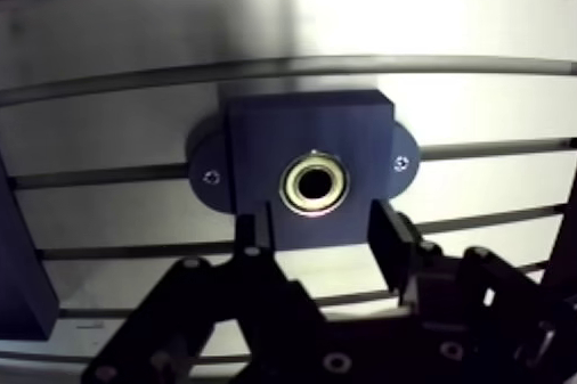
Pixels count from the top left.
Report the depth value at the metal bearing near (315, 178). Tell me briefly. 7.9 inches.
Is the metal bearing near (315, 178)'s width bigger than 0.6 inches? Yes.
